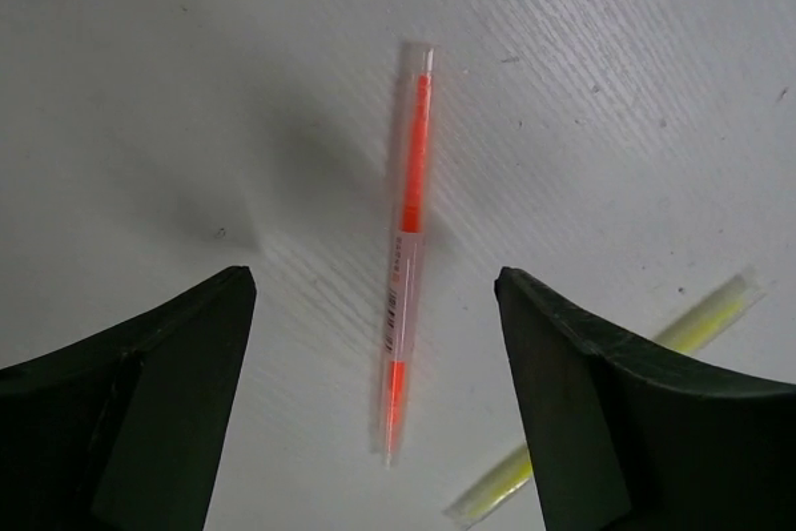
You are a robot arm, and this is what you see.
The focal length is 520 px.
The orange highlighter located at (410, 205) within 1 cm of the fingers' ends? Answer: Nope
